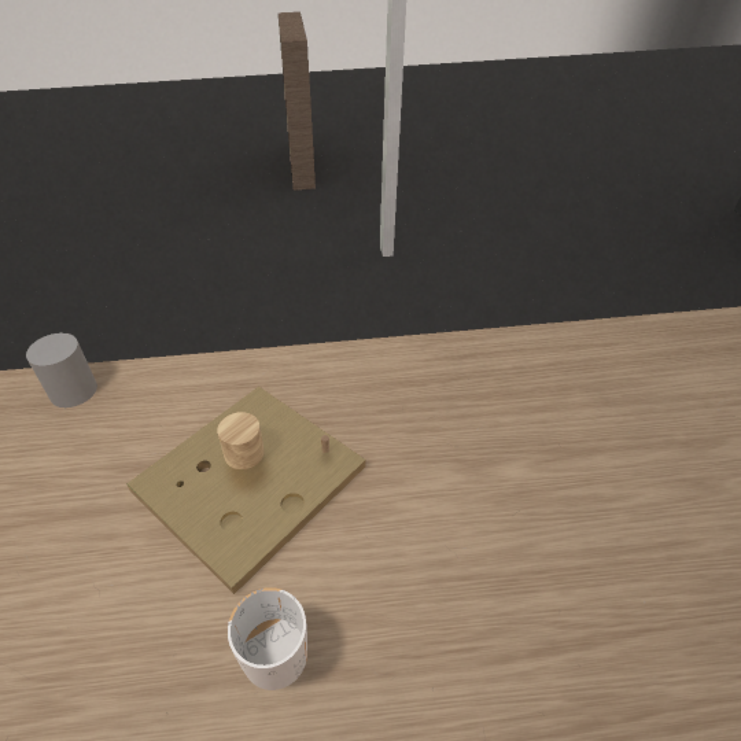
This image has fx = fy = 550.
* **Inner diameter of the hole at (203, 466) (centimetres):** 1.3
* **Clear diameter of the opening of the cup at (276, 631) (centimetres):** 4.5
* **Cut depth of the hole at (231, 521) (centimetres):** 0.4
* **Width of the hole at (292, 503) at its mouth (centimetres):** 1.9
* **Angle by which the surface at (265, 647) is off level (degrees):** 0
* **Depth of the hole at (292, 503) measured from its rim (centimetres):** 0.5
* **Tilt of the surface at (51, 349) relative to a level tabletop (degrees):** 0
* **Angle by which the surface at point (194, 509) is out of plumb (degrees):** 90
